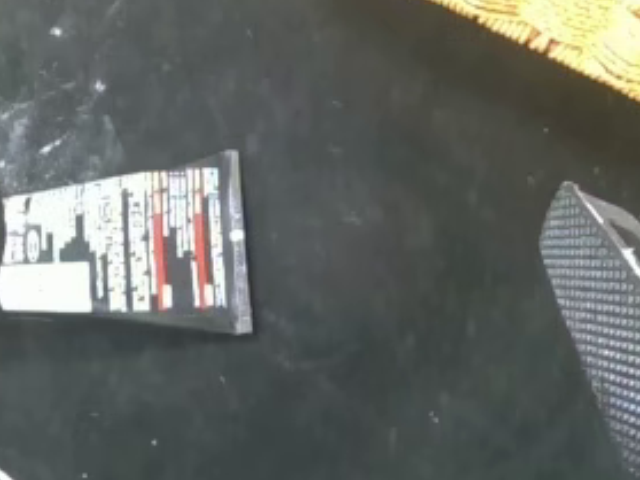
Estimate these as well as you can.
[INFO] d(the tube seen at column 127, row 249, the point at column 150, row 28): 4.3 inches
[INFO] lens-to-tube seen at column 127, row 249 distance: 11.4 inches
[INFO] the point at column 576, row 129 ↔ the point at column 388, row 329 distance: 4.0 inches
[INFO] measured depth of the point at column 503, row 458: 10.8 inches
